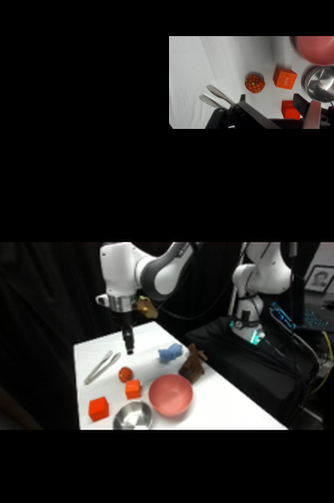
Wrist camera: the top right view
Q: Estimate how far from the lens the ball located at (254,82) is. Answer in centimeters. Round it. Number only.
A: 30
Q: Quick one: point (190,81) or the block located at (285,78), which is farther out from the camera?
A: point (190,81)
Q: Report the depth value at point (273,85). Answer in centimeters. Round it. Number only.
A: 35
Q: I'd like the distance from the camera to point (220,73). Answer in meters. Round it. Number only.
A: 0.34
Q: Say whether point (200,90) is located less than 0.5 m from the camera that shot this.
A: yep
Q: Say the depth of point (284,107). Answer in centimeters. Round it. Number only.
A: 35
